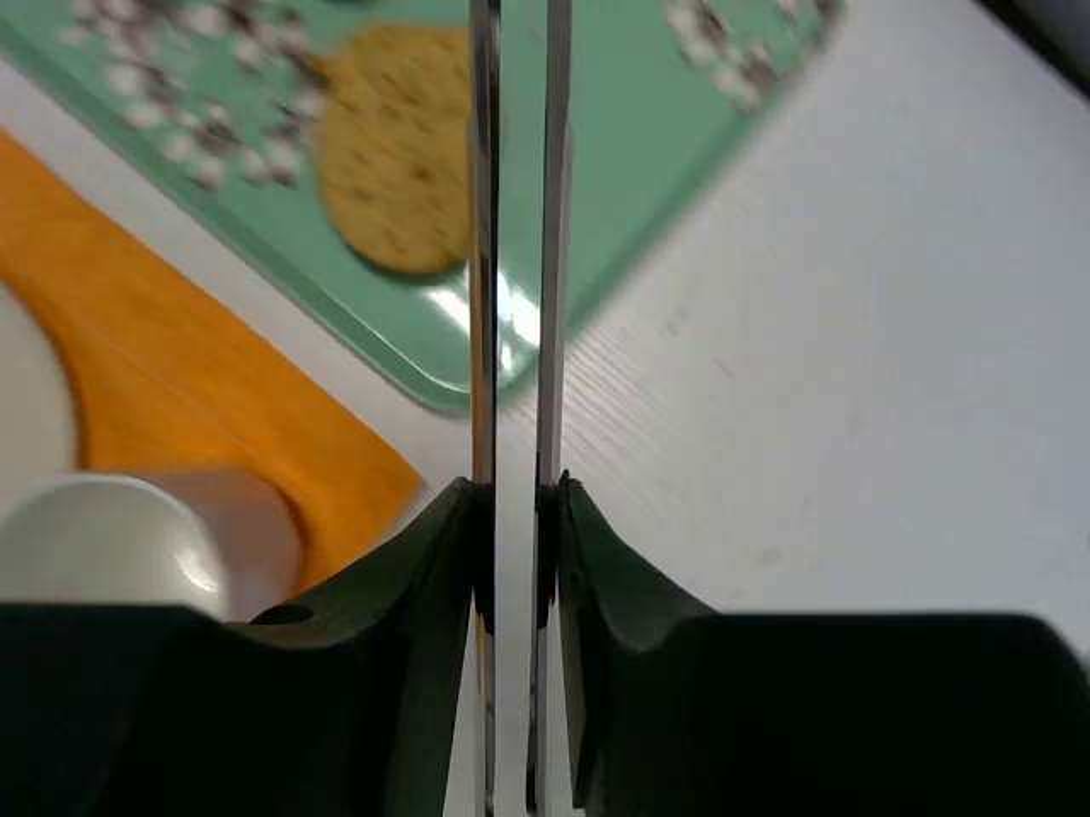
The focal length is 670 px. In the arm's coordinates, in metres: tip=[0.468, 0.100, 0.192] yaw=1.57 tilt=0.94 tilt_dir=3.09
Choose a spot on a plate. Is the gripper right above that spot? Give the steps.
Plate: pixel (36, 399)
Where the gripper would land: (507, 470)
Gap right in the image ≈ -0.217 m
Gap up in the image ≈ 0.031 m
Image right, in the arm's axes = (cos(yaw), sin(yaw)) = (cos(1.57), sin(1.57)) = (0.001, 1.000)
Image up, in the arm's axes = (-sin(yaw), cos(yaw)) = (-1.000, 0.001)
Move = gap right · image right + gap up · image up = -0.217 · (0.001, 1.000) + 0.031 · (-1.000, 0.001) = (-0.031, -0.217) m
Target = tip + move = (0.468, 0.100) + (-0.031, -0.217) = (0.437, -0.117) m
Length of the move = √((-0.031)² + (-0.217)²) = 0.219 m
Lined up (within 0.02 m)? 0.219 ≥ 0.02, so no
